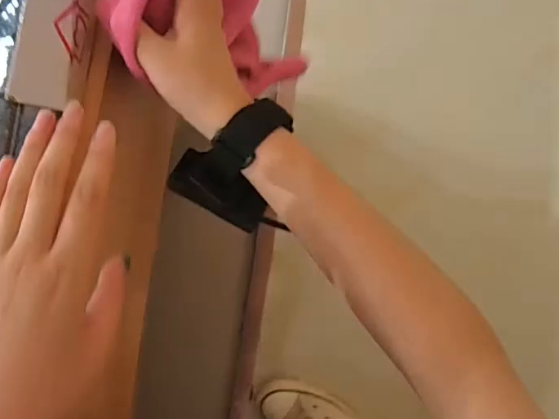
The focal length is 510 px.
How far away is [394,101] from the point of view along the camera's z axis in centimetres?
65.9

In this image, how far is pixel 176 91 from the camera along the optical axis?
0.300m

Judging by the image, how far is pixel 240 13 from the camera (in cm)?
38.8

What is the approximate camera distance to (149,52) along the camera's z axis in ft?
0.968

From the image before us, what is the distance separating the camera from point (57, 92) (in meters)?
0.279

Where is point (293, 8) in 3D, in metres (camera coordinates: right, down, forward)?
(0.027, -0.303, 0.717)

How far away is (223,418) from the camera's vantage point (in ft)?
2.167

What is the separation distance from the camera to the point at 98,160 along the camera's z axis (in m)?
0.218

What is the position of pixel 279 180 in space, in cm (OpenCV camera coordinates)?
(0.0, -1.7, 30.2)

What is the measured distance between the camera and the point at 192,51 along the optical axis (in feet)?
0.975

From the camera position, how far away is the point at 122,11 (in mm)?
284

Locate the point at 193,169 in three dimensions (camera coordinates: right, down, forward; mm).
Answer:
(-56, -27, 328)
